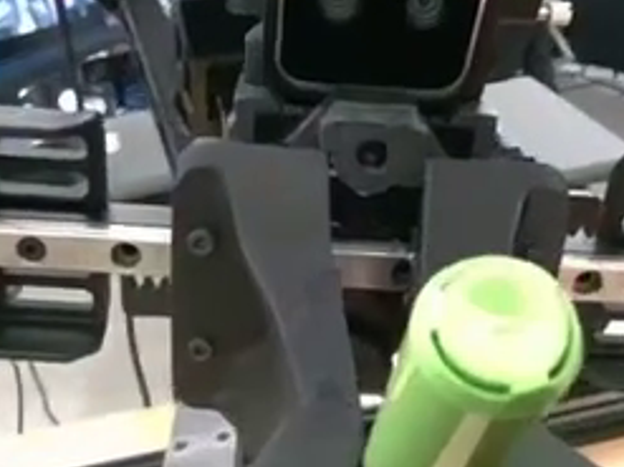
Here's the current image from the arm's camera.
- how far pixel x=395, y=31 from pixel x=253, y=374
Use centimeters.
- about 7.9 cm
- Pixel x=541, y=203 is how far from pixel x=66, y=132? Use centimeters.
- about 9.7 cm
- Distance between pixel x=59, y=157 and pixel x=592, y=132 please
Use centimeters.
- about 84.3 cm
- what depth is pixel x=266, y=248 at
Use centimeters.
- about 15.0 cm
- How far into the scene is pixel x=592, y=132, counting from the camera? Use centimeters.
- about 92.6 cm
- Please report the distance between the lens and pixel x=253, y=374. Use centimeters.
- about 16.7 cm
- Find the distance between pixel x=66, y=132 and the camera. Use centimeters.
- about 16.9 cm
